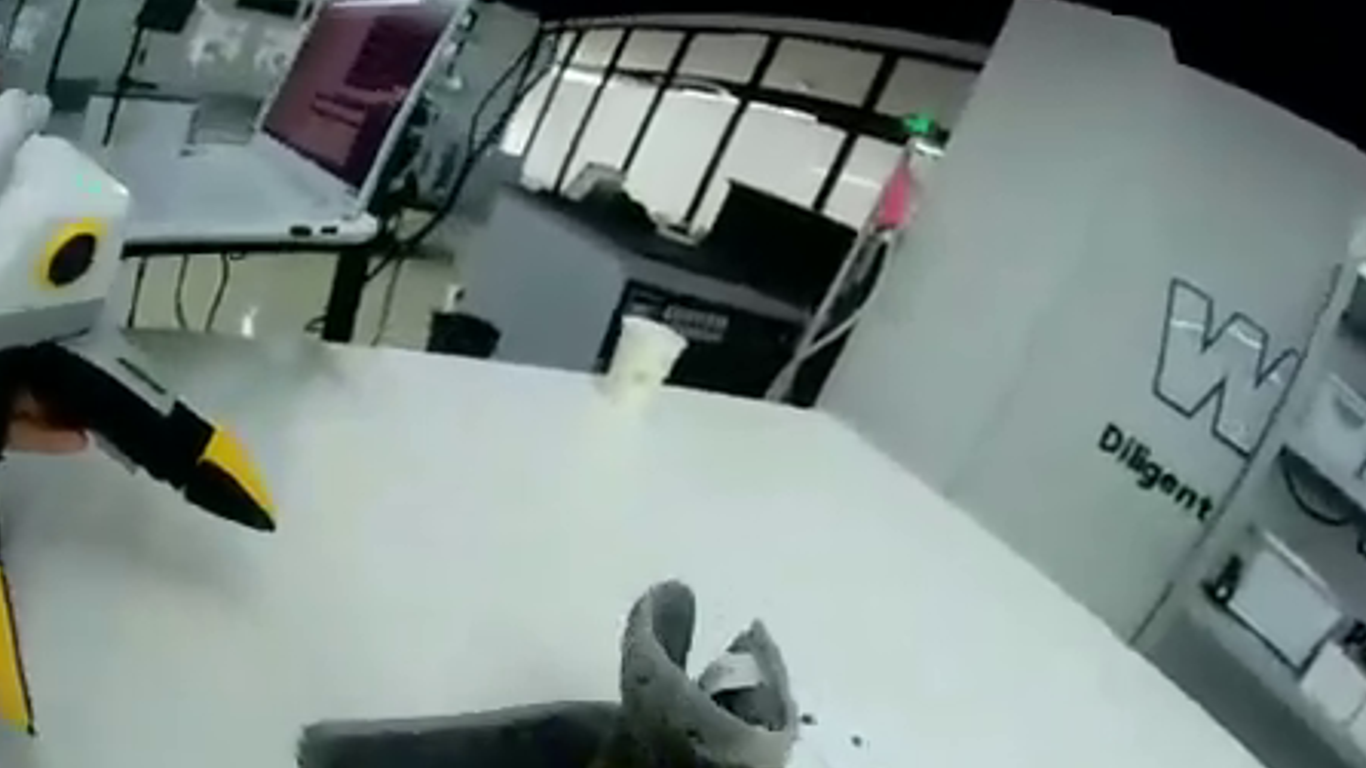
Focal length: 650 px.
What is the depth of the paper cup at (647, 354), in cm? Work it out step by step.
Real size ~ 8.4 cm
Edges: (633, 399), (657, 323)
Apparent size = sqrt((657 - 633)**2 + (399 - 323)**2) = 80 px
Distance = focal length * real size / apparent size = 650 * 8.4 / 80 = 68.2 cm
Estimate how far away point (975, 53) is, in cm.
266.4
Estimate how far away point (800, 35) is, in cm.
353.2
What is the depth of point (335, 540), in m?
0.315
